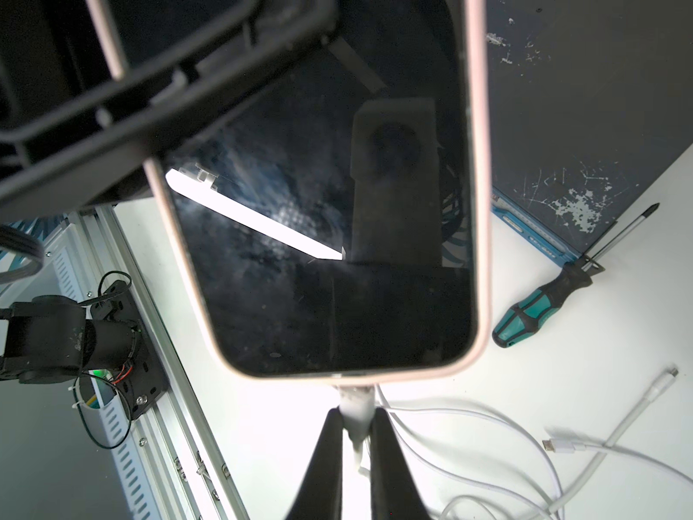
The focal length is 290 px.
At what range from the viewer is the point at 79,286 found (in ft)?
1.72

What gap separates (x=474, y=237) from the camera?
6.4cm

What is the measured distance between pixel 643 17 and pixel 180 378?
26.77 inches

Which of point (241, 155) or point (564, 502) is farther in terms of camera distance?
point (564, 502)

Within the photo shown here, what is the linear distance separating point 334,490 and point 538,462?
30.5 centimetres

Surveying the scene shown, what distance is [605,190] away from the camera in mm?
263

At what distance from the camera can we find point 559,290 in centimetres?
26.5

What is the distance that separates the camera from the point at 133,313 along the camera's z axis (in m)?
0.46

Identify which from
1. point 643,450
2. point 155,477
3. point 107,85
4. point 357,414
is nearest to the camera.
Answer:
point 107,85

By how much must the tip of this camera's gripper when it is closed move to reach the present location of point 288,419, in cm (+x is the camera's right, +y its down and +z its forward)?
(-7.3, 13.0, 26.2)

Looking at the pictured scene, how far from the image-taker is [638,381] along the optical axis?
259 mm

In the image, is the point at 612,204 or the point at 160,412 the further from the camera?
the point at 160,412

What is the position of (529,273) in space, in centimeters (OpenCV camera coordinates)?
(19.7, 1.3, 30.7)

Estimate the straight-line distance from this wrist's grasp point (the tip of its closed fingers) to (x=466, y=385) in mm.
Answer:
251

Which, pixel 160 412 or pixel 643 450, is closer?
pixel 643 450

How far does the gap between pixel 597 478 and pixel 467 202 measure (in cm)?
33.6

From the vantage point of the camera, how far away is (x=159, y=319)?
18.61 inches

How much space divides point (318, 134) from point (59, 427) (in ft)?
2.12

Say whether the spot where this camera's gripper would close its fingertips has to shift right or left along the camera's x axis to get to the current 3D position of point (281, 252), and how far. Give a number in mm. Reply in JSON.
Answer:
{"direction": "left", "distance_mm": 19}

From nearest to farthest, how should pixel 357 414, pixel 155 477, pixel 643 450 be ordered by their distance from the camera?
pixel 357 414 → pixel 643 450 → pixel 155 477

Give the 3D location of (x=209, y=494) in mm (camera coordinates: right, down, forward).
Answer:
(-167, 268, 368)

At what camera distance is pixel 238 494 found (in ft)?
1.20

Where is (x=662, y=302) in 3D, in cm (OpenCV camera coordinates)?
(29.9, 3.7, 26.6)

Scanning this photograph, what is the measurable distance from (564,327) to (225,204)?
337 millimetres

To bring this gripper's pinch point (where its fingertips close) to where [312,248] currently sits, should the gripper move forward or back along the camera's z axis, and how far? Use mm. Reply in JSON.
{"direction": "back", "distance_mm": 26}

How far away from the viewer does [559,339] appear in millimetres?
285

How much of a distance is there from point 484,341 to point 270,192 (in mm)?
60
